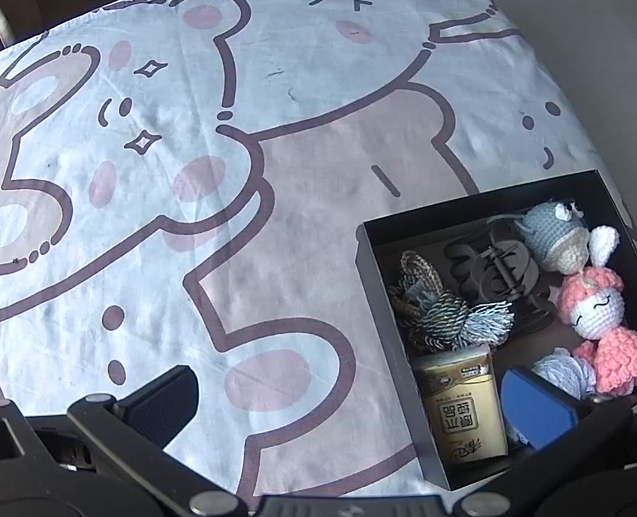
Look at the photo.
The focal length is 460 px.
[INFO] lens-to-point at [476, 153] distance: 39.1 centimeters
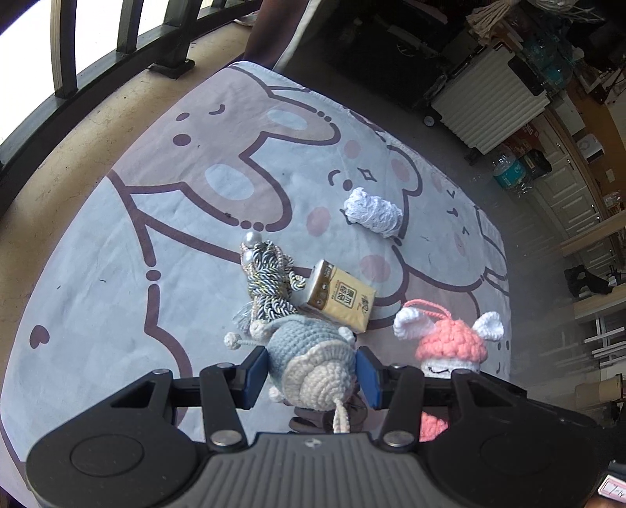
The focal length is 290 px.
[INFO] lens-to-point at [467, 264] distance: 48.7 centimeters
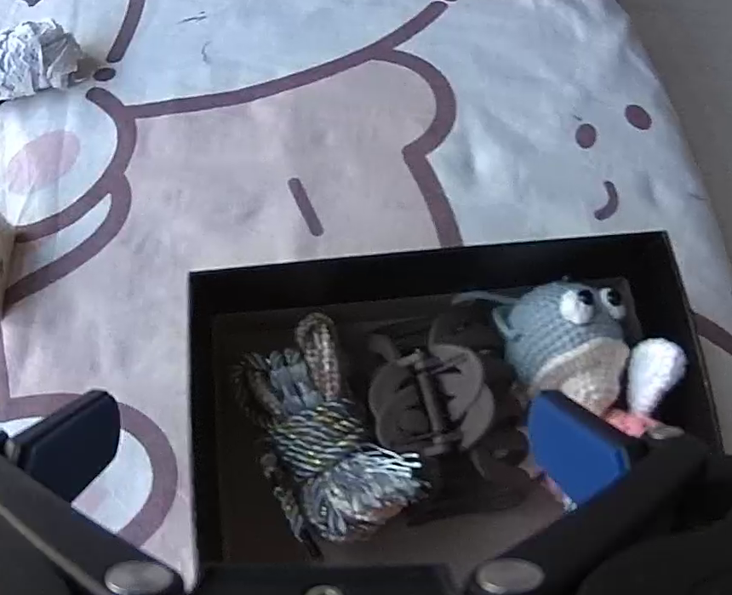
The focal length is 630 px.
[INFO] lens-to-point at [575, 345] distance: 24.0 centimeters
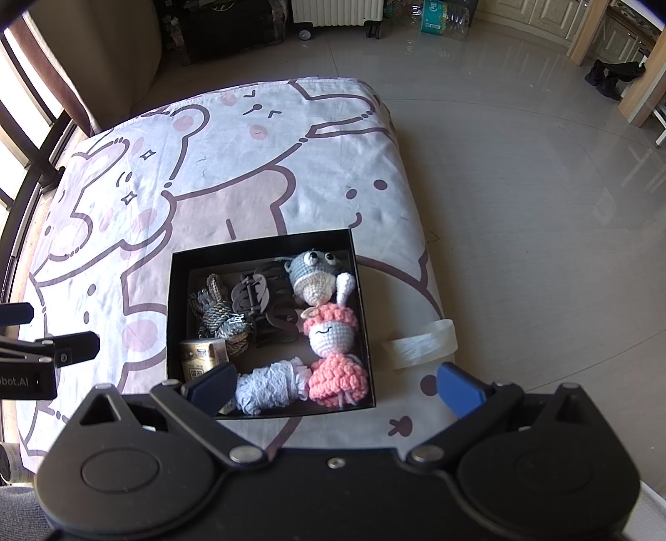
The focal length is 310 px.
[INFO] lens-to-point at [351, 187] distance: 41.4 centimeters
